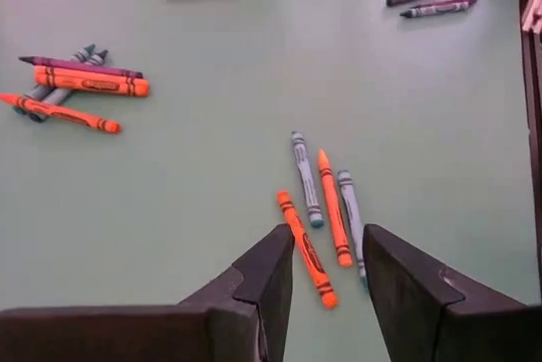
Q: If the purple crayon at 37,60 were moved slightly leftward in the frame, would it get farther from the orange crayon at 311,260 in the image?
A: Yes.
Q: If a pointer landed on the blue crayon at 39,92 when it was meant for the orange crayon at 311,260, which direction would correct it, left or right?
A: Right.
